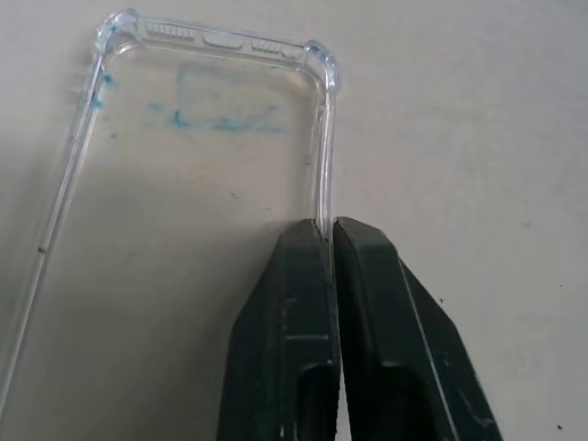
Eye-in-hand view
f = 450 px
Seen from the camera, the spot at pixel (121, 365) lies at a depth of 90 millimetres.
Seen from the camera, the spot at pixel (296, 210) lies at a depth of 109 millimetres.
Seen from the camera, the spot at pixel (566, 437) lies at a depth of 100 millimetres.
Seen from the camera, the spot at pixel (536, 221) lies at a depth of 118 millimetres.
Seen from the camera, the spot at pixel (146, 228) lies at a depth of 100 millimetres.
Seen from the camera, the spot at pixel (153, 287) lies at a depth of 96 millimetres.
